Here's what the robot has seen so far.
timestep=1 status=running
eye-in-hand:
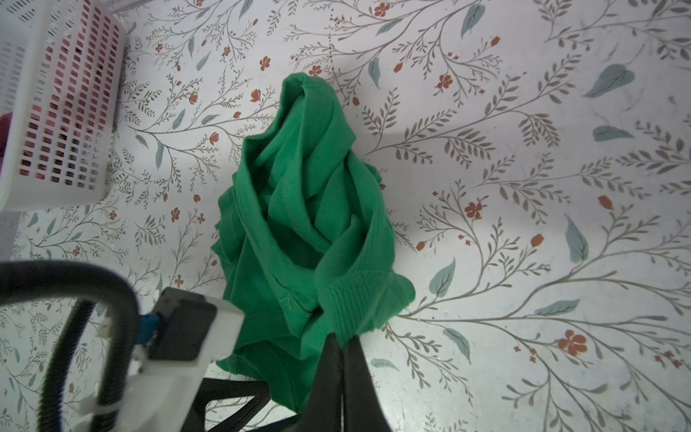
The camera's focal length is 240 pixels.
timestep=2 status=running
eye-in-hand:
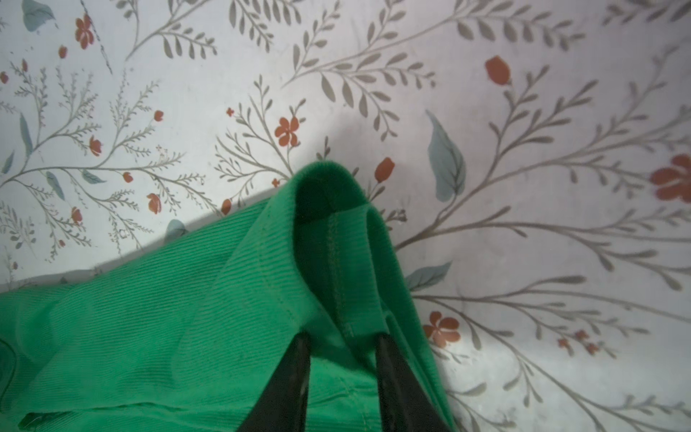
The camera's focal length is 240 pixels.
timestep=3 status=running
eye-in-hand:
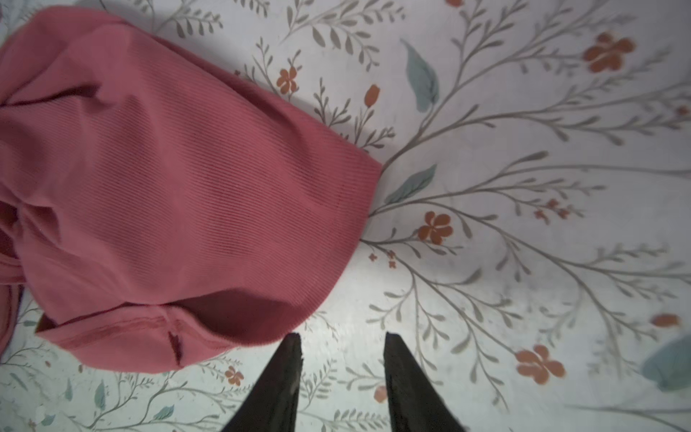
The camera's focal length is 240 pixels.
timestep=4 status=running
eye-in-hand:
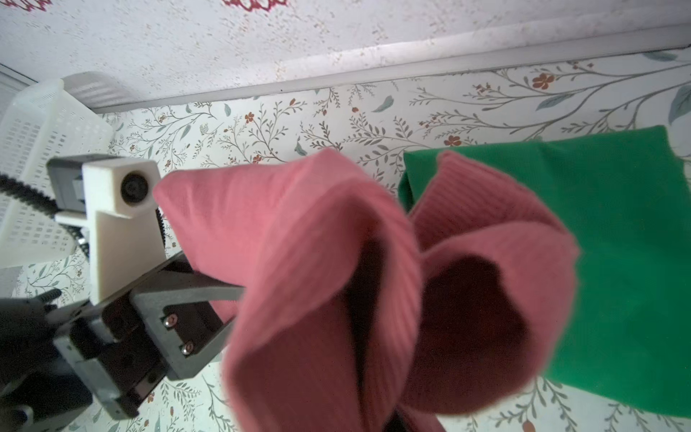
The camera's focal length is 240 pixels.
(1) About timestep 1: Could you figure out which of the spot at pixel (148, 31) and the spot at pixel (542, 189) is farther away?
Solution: the spot at pixel (148, 31)
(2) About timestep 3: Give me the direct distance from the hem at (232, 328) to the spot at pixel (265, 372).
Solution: Approximately 9.4 cm.
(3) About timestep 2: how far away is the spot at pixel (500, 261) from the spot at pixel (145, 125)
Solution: Roughly 19.1 cm in a straight line.
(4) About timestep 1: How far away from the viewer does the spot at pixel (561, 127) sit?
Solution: Approximately 19.0 cm.
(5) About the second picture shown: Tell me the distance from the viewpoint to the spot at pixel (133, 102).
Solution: Looks like 13.8 cm.
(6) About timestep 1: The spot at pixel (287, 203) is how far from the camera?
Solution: Depth: 17.7 cm.
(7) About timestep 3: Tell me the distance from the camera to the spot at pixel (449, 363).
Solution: That's 12.6 cm.
